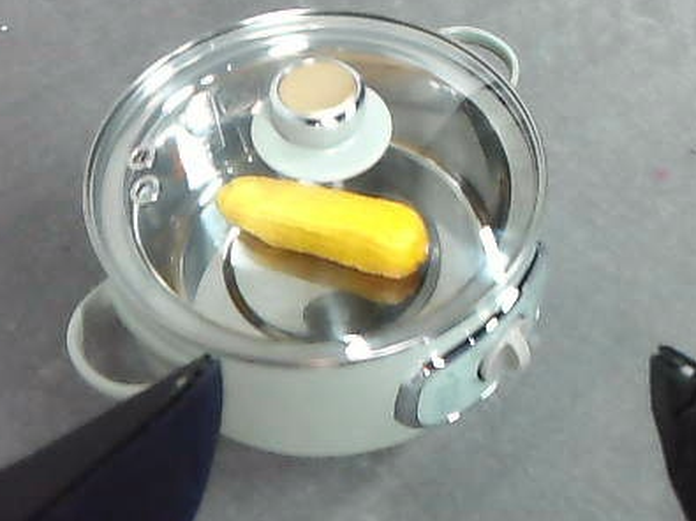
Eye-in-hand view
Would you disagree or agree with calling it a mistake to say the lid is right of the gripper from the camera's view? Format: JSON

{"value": "agree"}

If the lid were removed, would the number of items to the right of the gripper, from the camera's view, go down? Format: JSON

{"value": "no"}

